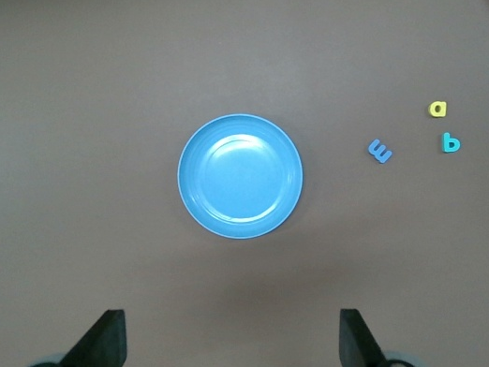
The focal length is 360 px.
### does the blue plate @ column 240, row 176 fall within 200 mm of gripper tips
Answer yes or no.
No

